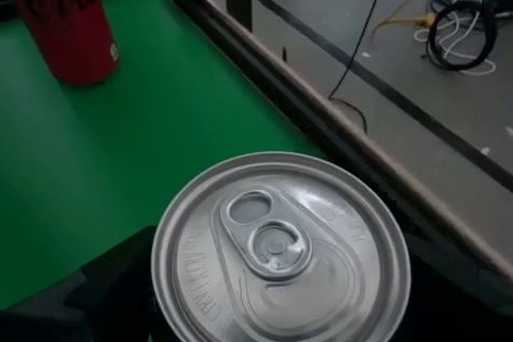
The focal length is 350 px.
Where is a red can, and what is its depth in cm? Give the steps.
Pixel: (61, 9)
Edge pixels: (34, 40), (105, 18)
Span in the image = sqrt((105 - 34)**2 + (40 - 18)**2) = 74 px
True span ~ 5.9 cm
Distance = focal length * true span / span in the image = 350 * 5.9 / 74 = 27.9 cm
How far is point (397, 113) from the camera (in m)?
1.511
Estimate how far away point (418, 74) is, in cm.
166.2
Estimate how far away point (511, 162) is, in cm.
131.6
